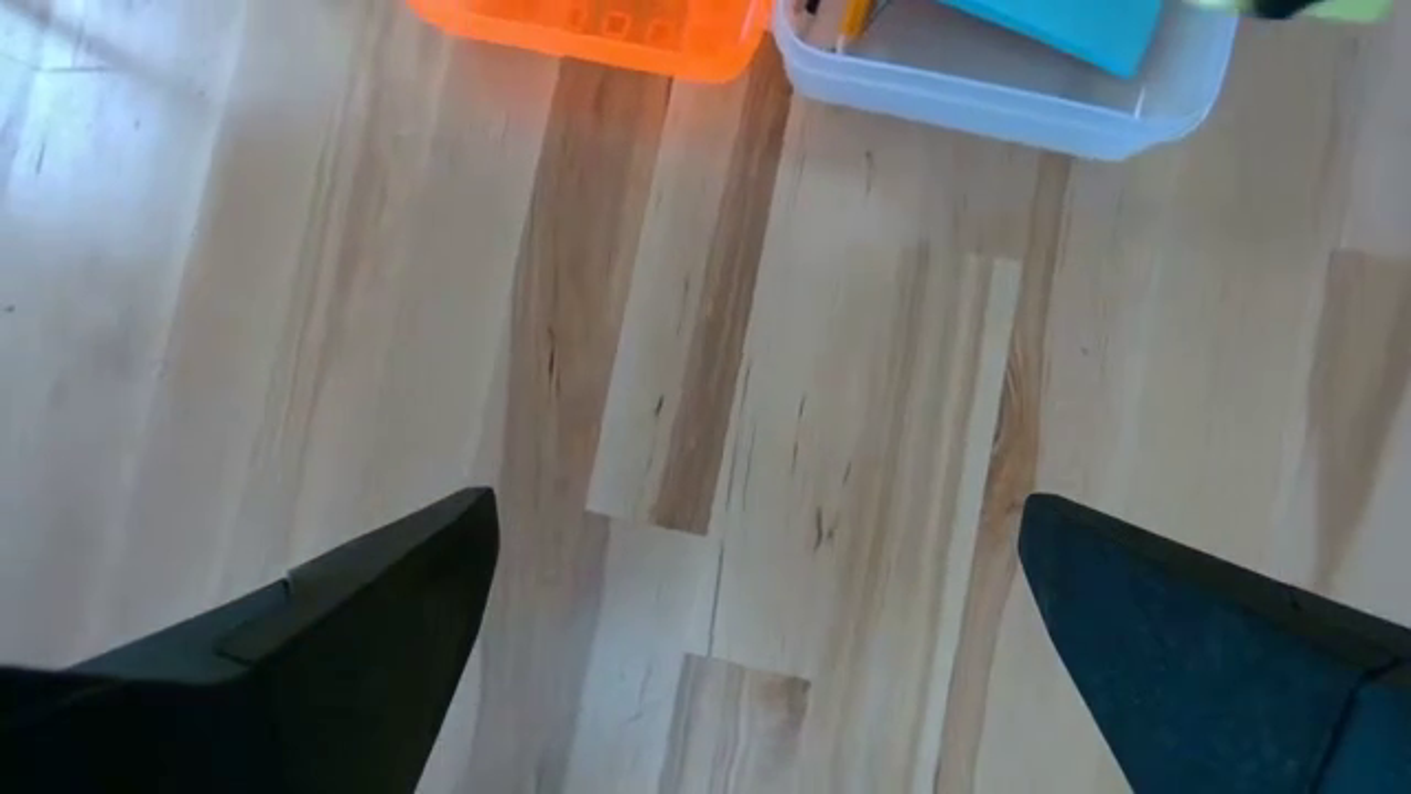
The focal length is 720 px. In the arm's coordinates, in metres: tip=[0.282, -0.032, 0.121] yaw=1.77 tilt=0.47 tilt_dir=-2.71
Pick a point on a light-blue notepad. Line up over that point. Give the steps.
Light-blue notepad: at (1099, 31)
Spot straight below the gripper: (791, 504)
Offset right in the image ≈ 0.104 m
Offset up in the image ≈ 0.152 m
Image right, in the arm's axes = (cos(yaw), sin(yaw)) = (cos(1.77), sin(1.77)) = (-0.198, 0.980)
Image up, in the arm's axes = (-sin(yaw), cos(yaw)) = (-0.980, -0.198)
Move = offset right × image right + offset up × image up = 0.104 × (-0.198, 0.980) + 0.152 × (-0.980, -0.198) = (-0.170, 0.072) m
New position = tip + move = (0.282, -0.032) + (-0.170, 0.072) = (0.112, 0.040) m
Distance to move = √((-0.170)² + 0.072²) = 0.185 m
Lined up to begin with (within 0.02 m)? 0.185 ≥ 0.02, so no
